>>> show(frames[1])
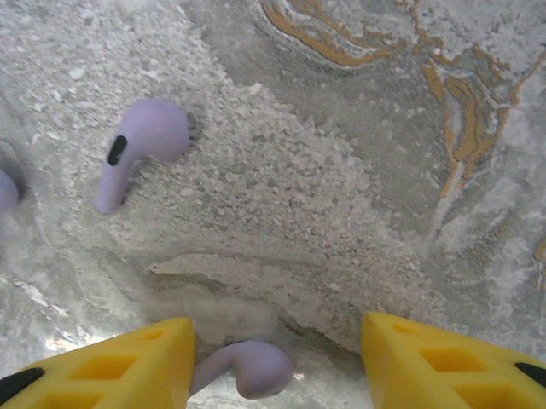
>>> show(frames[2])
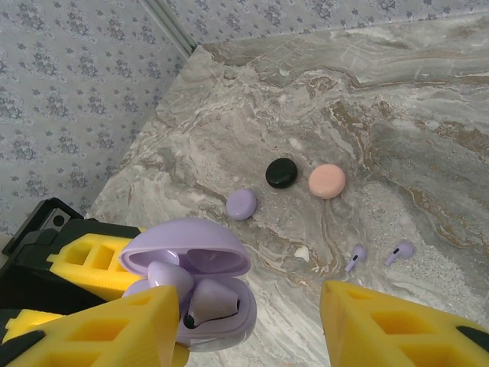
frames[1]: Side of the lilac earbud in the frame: left.
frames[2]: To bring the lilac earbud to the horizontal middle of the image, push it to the left.
